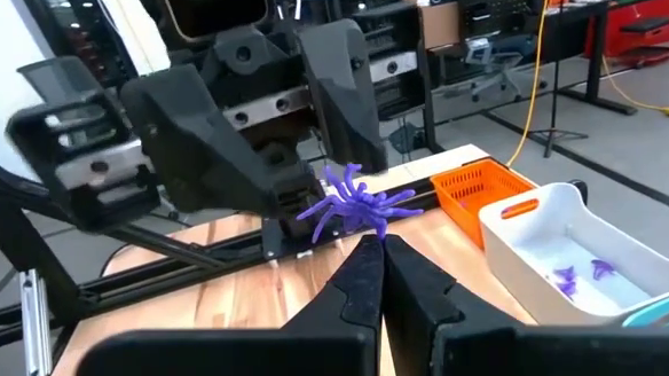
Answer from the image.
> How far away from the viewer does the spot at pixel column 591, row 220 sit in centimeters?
The spot at pixel column 591, row 220 sits about 44.3 centimetres away.
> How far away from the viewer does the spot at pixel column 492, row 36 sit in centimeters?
The spot at pixel column 492, row 36 sits about 208.2 centimetres away.
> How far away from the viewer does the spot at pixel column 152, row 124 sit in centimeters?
The spot at pixel column 152, row 124 sits about 14.4 centimetres away.
